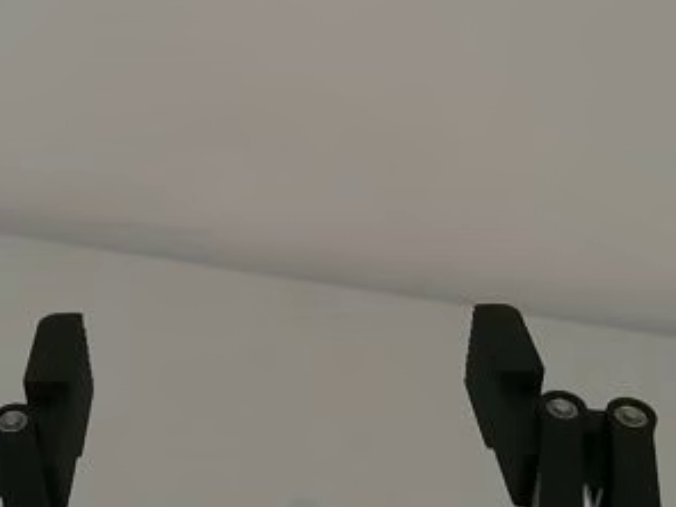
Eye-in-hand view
### If you measured from the camera, would the spot at (x=633, y=108) or the spot at (x=293, y=451) be closer?
the spot at (x=293, y=451)

### what is distance of the spot at (x=124, y=396) to the camera
around 37.3 centimeters

### Checking: how far is the spot at (x=578, y=135) from the spot at (x=124, y=396)?
around 23.1 centimeters

### Has the spot at (x=578, y=135) got more than 100 centimeters of space between it and the camera? (yes/no)
no

### Work out how far the spot at (x=505, y=71) is from the camera's viewpoint.
around 40.2 centimeters

### i need the depth for the spot at (x=138, y=400)
around 37.1 centimeters

### Could you tell me how far apart the spot at (x=293, y=451) and the spot at (x=583, y=147) really are?
around 19.0 centimeters

